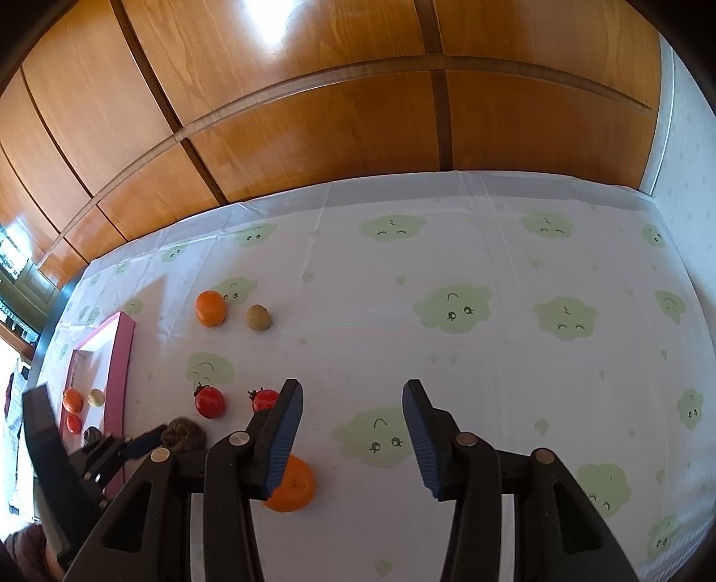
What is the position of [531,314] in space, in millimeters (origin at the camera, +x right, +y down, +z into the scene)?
(153, 2, 199)

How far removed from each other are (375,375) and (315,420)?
0.058 meters

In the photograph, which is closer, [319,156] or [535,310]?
[535,310]

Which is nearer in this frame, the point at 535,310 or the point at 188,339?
the point at 535,310

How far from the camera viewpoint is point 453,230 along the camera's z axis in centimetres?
26.7

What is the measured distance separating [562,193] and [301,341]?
1.242ft

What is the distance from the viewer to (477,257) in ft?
0.798

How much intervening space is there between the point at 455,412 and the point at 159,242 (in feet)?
1.815

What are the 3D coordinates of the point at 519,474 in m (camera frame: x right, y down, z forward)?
(0.051, 0.050, 0.062)

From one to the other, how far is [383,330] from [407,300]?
3.5 cm

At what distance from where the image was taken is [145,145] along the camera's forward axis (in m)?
0.316

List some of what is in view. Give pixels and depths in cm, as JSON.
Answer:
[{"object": "orange", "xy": [291, 488], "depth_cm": 14.4}, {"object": "white tablecloth", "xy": [492, 358], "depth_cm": 19.1}]

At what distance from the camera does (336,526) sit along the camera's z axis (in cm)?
14.8

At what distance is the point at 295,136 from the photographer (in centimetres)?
32.8

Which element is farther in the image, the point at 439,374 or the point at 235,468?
the point at 439,374

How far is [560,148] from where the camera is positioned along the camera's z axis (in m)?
0.255

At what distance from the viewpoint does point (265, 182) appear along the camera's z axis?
0.401 m

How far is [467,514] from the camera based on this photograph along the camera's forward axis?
0.048 metres
